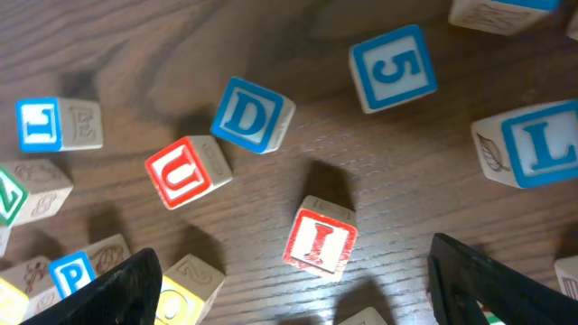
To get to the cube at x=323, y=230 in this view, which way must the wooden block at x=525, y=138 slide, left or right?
left
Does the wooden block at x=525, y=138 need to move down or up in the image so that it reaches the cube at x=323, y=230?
down
